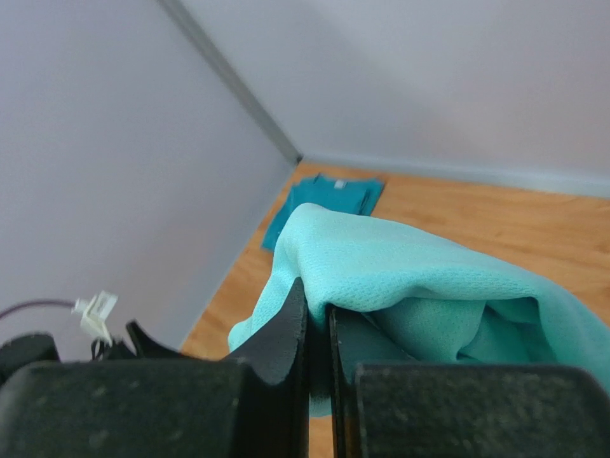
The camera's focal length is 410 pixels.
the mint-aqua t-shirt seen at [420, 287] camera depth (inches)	4.1
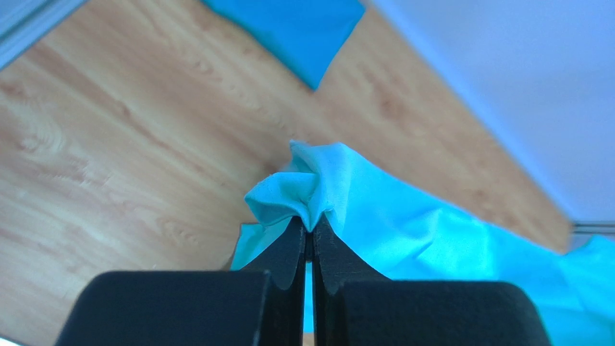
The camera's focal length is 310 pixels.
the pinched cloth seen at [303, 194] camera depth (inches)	5.6
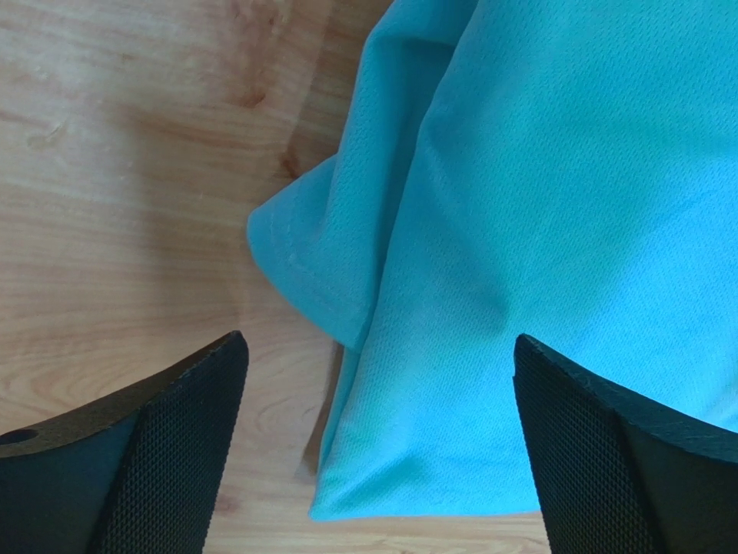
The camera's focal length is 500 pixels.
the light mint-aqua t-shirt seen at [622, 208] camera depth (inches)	5.5
